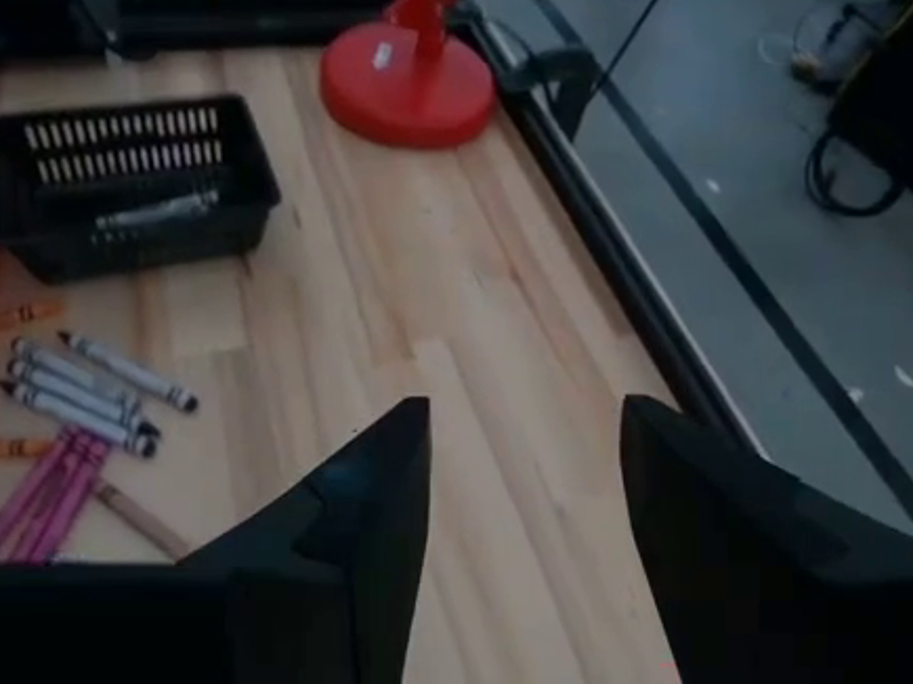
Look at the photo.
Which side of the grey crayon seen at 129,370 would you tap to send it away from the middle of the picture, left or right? Right.
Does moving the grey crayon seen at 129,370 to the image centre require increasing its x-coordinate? Yes.
